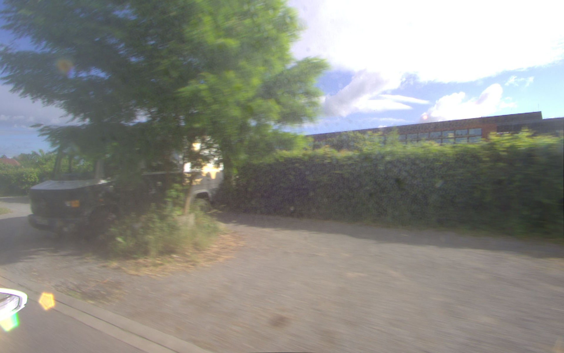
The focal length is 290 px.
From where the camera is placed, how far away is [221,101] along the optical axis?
463 cm

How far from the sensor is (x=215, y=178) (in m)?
10.1

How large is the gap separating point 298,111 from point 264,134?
1.23 m

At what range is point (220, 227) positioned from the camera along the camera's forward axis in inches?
263

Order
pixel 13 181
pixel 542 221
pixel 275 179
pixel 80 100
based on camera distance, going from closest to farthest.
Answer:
pixel 80 100
pixel 542 221
pixel 275 179
pixel 13 181

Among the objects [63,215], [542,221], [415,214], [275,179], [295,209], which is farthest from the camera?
[275,179]

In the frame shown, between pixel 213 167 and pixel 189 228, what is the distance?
4527 millimetres

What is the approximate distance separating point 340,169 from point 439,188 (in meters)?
2.83

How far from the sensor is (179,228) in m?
5.84

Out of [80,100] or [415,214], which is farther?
[415,214]

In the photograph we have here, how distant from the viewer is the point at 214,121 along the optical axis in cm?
494

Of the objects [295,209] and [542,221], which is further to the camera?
[295,209]

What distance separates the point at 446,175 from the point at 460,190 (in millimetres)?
512

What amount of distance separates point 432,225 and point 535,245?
2203mm

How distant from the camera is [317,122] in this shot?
5.80m

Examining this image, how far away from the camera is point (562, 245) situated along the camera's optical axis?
5558mm

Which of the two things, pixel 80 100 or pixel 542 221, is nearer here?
pixel 80 100

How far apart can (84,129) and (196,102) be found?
7.80 feet

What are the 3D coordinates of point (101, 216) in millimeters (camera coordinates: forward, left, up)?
(6628, 4162, -771)

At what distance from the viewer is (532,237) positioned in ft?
20.2

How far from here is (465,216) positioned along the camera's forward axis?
7.42 meters

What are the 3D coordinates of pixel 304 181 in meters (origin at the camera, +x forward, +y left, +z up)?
(10.11, -0.76, 0.01)

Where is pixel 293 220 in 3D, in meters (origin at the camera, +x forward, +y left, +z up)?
(8.50, -0.32, -1.10)
